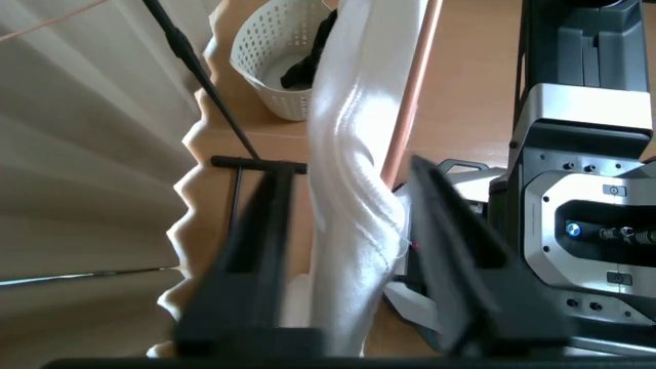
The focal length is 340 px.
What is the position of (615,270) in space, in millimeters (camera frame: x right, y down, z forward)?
(353, 105, 399)

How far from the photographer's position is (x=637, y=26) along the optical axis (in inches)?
17.79

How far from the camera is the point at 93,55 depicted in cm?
70.2

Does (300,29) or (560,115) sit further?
(300,29)

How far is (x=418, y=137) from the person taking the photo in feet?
4.597

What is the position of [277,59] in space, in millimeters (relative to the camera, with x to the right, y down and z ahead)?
(-200, -525, 1409)

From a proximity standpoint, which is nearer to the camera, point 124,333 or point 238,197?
point 124,333

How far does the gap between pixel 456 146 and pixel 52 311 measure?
4.540 feet

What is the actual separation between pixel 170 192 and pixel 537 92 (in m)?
1.054

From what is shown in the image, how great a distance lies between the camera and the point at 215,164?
1.368 metres

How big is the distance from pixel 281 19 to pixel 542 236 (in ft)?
3.777

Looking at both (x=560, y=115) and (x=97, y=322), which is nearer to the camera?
(x=560, y=115)

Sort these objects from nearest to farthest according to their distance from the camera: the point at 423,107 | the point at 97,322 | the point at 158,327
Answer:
1. the point at 97,322
2. the point at 158,327
3. the point at 423,107

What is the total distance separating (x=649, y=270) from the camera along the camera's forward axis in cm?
38.6

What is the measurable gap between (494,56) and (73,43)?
152.7 centimetres

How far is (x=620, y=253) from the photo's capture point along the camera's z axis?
0.410 metres

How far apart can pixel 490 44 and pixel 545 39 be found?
119.2 cm

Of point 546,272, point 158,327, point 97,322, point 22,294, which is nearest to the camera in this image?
point 546,272

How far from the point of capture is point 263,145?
4.575 ft

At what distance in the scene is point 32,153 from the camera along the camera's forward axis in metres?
0.594

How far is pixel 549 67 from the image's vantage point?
45.6cm

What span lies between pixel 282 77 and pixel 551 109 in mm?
1133

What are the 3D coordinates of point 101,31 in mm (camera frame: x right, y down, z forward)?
(-475, -326, 707)
